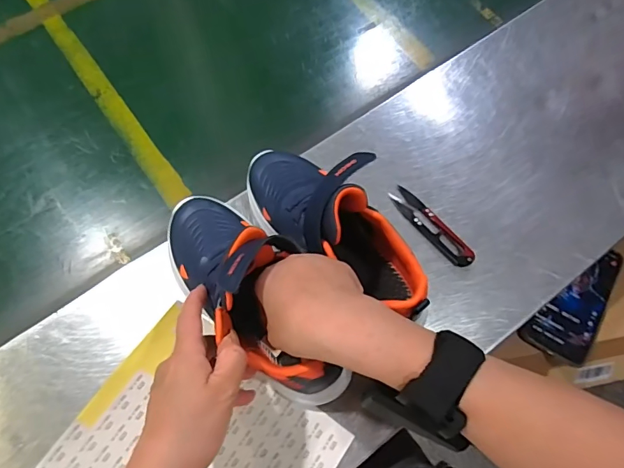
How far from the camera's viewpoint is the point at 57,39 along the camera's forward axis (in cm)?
52.1

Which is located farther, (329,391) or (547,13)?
(547,13)

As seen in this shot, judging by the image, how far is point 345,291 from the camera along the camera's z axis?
0.953 feet

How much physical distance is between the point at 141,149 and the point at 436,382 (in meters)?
0.397

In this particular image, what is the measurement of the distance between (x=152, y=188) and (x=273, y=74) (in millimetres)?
205

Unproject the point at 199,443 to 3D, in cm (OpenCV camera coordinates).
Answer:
(-6.9, 12.7, 26.4)

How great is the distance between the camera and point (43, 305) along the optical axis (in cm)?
43.0

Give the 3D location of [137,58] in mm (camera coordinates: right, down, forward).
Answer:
(-215, -215, 531)

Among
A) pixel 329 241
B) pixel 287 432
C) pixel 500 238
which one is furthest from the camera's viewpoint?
pixel 500 238

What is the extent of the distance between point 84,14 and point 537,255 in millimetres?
596

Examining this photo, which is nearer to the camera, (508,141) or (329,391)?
(329,391)

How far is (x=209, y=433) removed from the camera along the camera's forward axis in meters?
0.269

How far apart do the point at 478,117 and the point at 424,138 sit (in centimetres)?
6.6

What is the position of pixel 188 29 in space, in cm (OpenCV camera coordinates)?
(-15.8, -26.0, 55.2)

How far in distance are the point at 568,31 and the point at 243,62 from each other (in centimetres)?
39.5

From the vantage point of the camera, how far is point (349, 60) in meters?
0.552

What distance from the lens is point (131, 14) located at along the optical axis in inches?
21.50

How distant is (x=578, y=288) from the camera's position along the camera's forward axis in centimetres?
56.2

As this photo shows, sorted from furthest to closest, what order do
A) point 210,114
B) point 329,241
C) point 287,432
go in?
point 210,114 → point 287,432 → point 329,241

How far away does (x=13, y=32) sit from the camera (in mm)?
516

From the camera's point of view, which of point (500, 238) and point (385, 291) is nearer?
point (385, 291)

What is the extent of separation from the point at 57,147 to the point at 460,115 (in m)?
0.449

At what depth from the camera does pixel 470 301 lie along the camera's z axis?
1.440 ft
